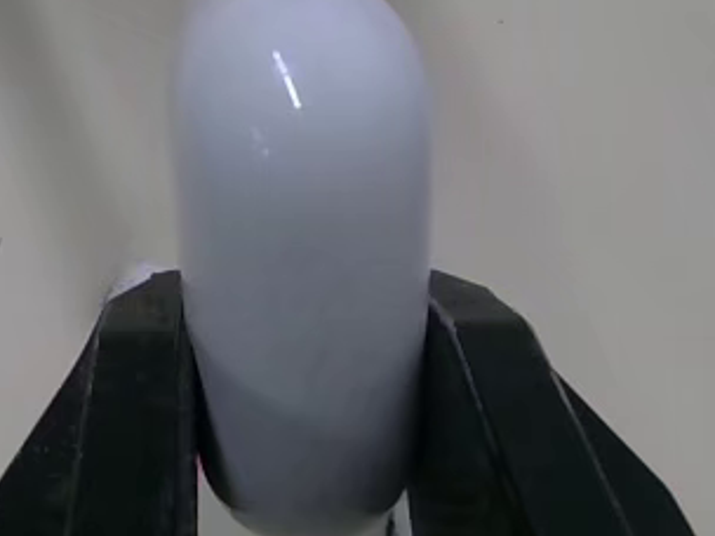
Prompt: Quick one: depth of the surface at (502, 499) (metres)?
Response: 0.066 metres.

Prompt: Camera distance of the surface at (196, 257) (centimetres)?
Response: 7.2 centimetres.

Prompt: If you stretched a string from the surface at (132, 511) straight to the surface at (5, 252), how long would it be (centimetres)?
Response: 10.1 centimetres.

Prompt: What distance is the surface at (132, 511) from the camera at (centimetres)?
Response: 6.1 centimetres.

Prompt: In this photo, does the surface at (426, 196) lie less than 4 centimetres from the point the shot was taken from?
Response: No.

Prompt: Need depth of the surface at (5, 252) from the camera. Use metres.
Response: 0.150 metres.

